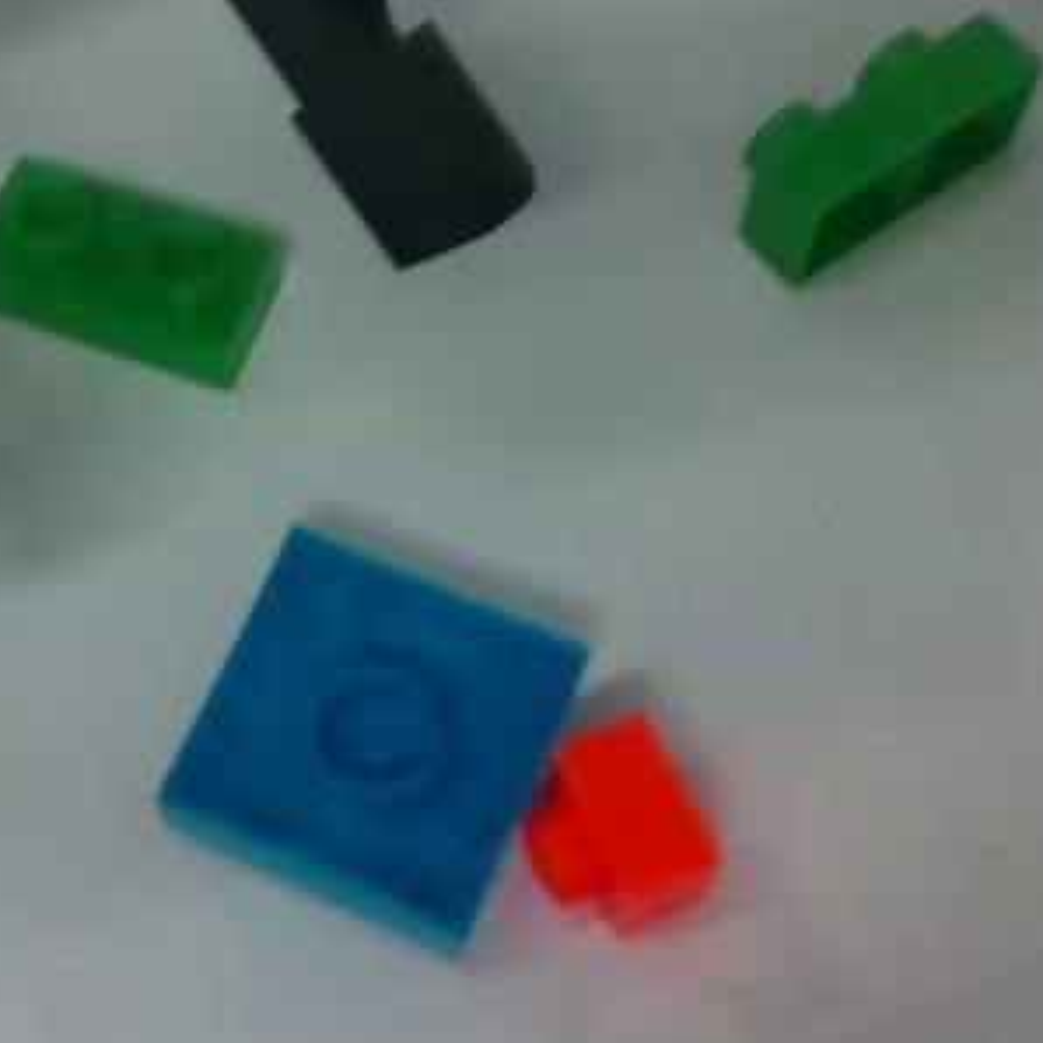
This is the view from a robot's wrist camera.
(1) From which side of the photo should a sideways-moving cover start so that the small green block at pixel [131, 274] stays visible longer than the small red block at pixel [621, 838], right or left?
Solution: Right.
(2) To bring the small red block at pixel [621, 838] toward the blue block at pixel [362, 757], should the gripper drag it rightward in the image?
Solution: No.
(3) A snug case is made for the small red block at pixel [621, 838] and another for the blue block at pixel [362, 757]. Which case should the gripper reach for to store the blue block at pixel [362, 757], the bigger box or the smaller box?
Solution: The bigger box.
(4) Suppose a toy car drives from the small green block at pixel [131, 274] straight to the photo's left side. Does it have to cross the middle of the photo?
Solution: No.
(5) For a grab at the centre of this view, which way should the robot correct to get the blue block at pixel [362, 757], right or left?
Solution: Left.
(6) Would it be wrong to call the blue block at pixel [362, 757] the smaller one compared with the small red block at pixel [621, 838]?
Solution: Yes.
